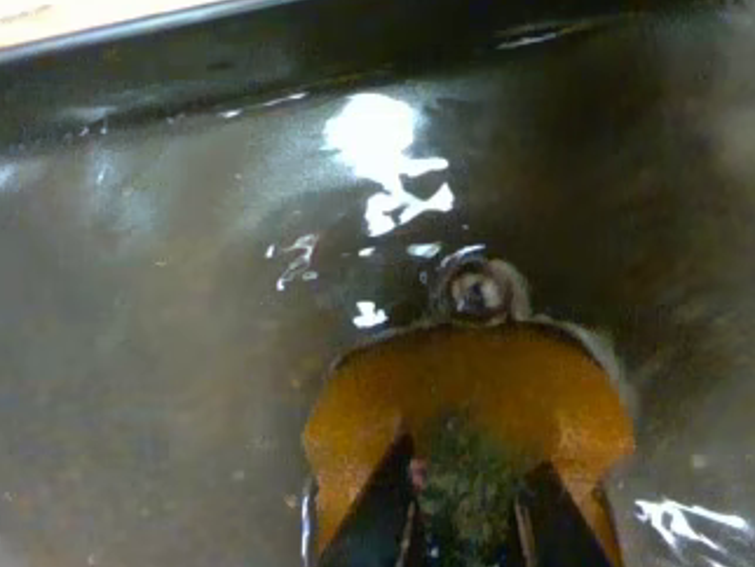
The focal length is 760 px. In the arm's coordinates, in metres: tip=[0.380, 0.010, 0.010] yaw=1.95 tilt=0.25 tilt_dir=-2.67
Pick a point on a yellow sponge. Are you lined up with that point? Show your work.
Yellow sponge: at (465, 399)
Spot straight below the gripper: (460, 477)
Error right in the image ≈ 0.001 m
Error up in the image ≈ 0.013 m
Image right, in the arm's axes = (cos(yaw), sin(yaw)) = (cos(1.95), sin(1.95)) = (-0.370, 0.929)
Image up, in the arm's axes = (-sin(yaw), cos(yaw)) = (-0.929, -0.370)
Move = error right · image right + error up · image up = 0.001 · (-0.370, 0.929) + 0.013 · (-0.929, -0.370) = (-0.012, -0.004) m
New position = tip + move = (0.380, 0.010) + (-0.012, -0.004) = (0.368, 0.006) m
Distance to move = √((-0.012)² + (-0.004)²) = 0.013 m
Lined up (within 0.02 m)? 0.013 < 0.02, so yes
